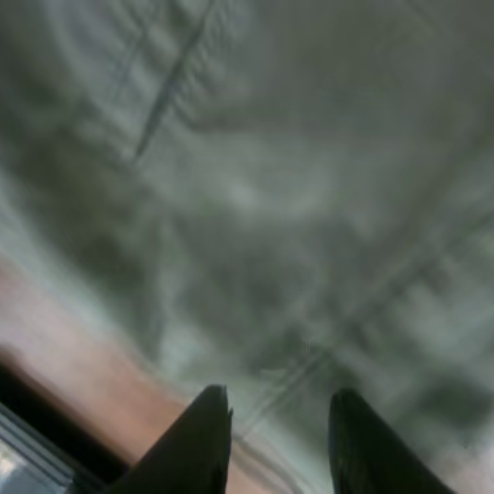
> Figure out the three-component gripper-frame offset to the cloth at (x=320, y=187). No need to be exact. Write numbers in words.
thirteen millimetres to the right, twenty-seven millimetres up, seventy millimetres forward
